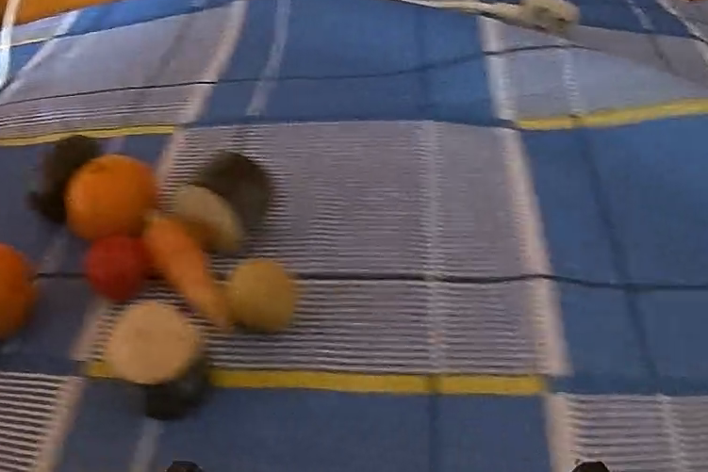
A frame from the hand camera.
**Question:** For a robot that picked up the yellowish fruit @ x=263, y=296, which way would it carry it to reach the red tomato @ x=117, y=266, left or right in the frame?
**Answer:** Left.

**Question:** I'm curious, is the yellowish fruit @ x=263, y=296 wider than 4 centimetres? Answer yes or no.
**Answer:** No.

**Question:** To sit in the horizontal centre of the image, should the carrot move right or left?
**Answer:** Right.

